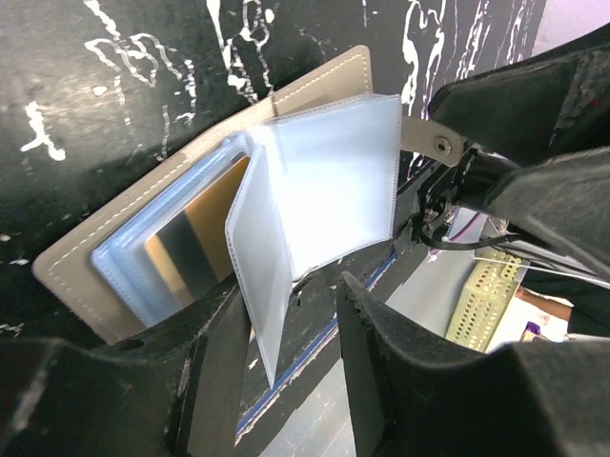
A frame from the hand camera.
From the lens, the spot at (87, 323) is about 0.12 m away.
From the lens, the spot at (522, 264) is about 0.71 m away.
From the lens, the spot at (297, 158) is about 0.16 m away.
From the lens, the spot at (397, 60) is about 0.23 m away.
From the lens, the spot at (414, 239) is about 0.38 m away.
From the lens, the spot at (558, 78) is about 0.14 m away.
